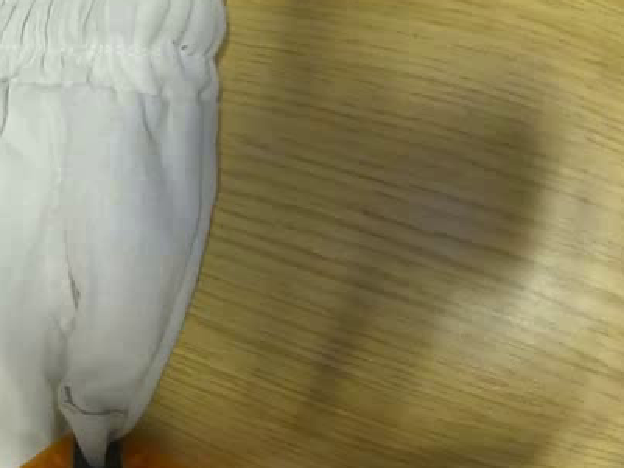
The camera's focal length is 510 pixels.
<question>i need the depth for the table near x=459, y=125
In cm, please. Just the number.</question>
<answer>11.2</answer>
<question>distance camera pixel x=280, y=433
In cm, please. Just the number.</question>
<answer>12.2</answer>
